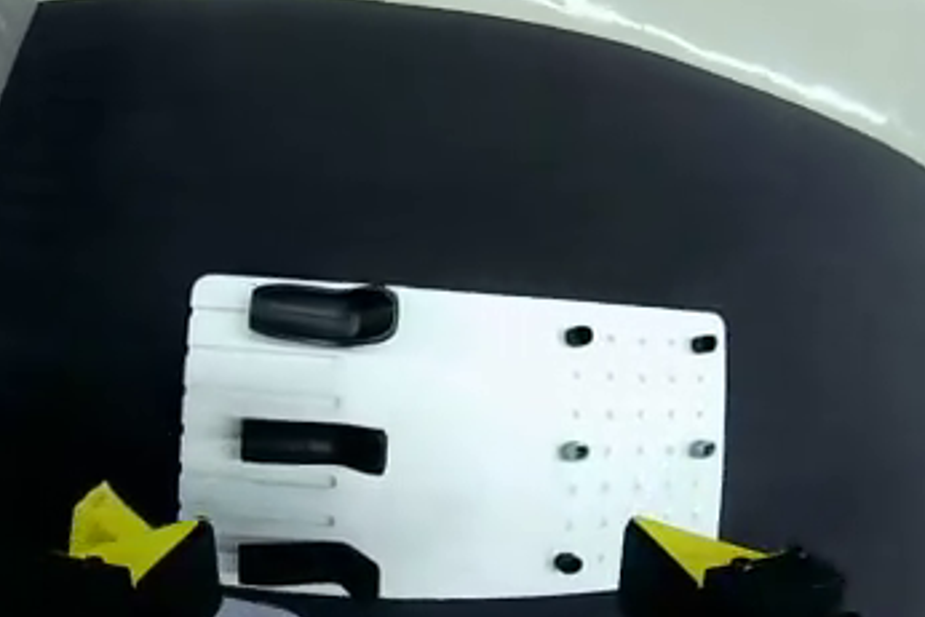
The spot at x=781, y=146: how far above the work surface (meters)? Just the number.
0.000
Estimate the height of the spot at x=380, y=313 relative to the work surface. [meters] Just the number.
0.038
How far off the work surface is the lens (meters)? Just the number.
0.282
